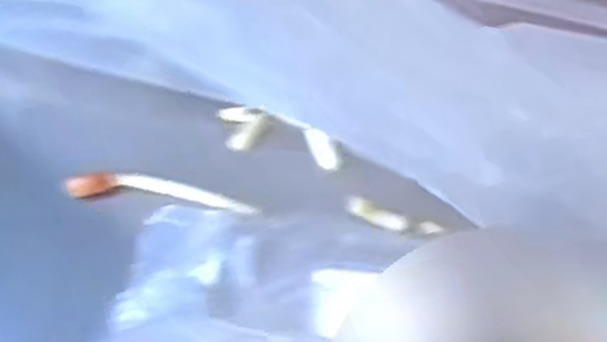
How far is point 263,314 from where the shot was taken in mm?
424

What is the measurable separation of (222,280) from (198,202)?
0.048 m

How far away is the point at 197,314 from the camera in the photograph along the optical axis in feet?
1.386

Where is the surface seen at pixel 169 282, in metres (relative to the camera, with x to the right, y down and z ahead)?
(-0.061, 0.051, 0.427)

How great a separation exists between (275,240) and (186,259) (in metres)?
0.043

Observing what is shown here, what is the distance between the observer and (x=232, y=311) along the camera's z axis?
42.4cm

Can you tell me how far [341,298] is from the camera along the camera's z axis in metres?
0.427

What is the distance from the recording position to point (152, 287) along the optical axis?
43.0cm

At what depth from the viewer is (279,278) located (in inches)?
16.74

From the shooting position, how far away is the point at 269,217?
0.438 meters

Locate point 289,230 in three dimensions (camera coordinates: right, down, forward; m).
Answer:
(-0.006, 0.027, 0.428)

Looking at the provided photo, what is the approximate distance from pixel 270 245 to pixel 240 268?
17mm

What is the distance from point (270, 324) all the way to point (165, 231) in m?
0.072

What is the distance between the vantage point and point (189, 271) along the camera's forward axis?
42.7 centimetres

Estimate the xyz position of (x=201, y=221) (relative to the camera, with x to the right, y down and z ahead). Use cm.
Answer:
(-4.9, 2.4, 44.9)

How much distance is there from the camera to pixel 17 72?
0.509m
